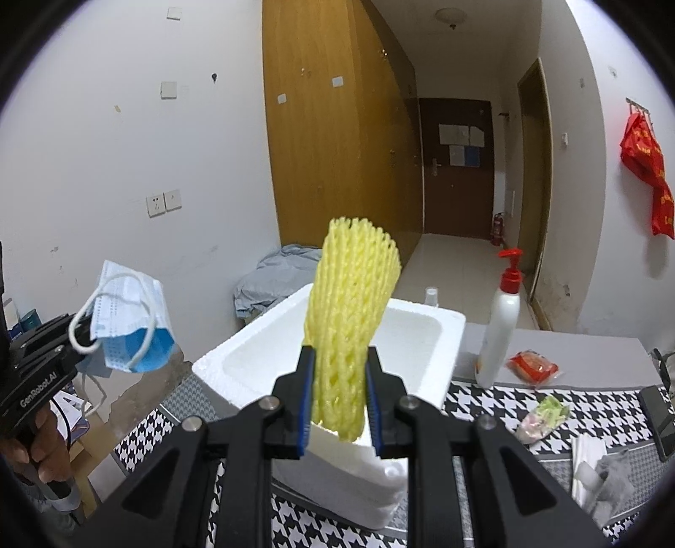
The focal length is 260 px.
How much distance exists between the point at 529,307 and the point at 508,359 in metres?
1.89

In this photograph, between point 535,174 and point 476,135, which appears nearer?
point 535,174

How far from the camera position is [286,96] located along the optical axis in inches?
46.61

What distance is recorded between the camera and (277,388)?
0.291 ft

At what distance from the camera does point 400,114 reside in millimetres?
1945

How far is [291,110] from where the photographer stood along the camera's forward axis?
4.000 feet

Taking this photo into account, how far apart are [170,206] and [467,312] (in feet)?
6.54

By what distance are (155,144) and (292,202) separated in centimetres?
89.6

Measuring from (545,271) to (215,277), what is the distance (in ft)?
7.21

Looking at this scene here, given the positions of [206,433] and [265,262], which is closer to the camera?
[206,433]

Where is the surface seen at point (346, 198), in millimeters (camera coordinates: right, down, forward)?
(47, -478, 1349)

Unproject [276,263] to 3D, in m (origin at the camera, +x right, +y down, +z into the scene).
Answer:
(-0.358, -0.135, 1.478)

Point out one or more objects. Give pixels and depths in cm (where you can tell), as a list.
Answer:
- net (352, 295)
- box (446, 332): 20.0 cm
- mask (126, 312): 8.9 cm

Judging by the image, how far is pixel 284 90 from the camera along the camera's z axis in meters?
1.17

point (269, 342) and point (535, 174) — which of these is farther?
point (535, 174)

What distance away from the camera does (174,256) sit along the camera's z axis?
968 mm

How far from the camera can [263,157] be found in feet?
4.47

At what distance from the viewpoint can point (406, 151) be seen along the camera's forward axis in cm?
220.5
